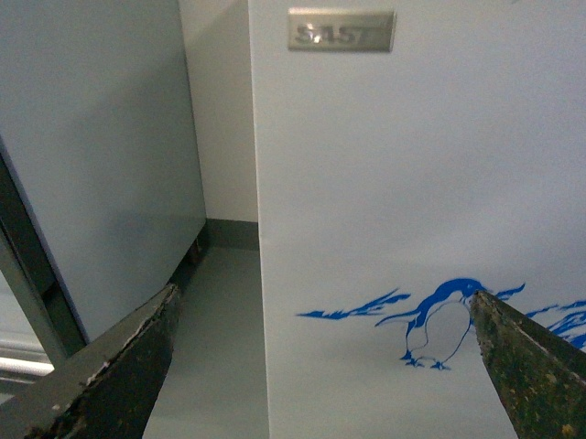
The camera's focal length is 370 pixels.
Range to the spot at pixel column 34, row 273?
About 48.7cm.
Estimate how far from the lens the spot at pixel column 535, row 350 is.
About 7.7cm.
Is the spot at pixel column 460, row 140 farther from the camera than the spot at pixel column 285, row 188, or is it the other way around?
The spot at pixel column 285, row 188.
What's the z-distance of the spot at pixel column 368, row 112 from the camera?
About 26.6cm.
